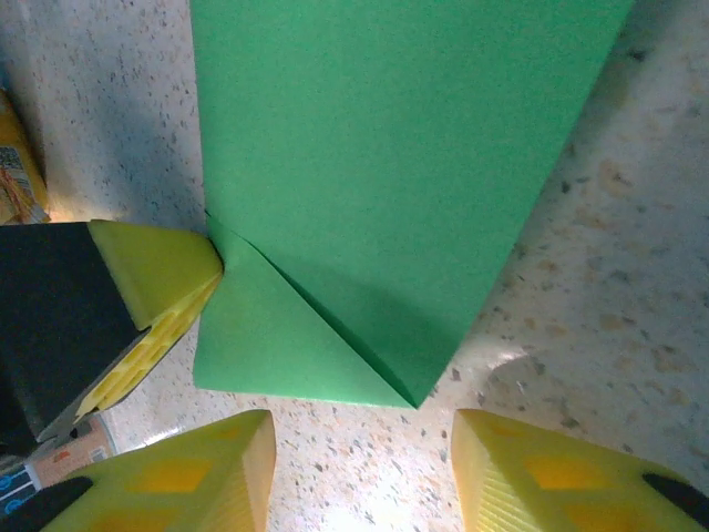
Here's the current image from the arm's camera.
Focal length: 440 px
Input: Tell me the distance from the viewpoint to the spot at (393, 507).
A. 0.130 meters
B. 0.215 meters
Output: A.
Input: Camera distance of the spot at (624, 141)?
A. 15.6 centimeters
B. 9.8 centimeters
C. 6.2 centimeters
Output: C.
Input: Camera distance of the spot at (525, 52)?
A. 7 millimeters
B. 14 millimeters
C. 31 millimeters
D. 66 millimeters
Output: D.
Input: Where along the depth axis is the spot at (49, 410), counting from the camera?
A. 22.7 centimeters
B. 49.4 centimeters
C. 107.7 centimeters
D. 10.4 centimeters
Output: D.
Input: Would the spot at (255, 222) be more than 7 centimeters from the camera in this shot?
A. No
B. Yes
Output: B.
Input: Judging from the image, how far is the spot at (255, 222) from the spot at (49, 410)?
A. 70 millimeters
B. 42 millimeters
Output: A.
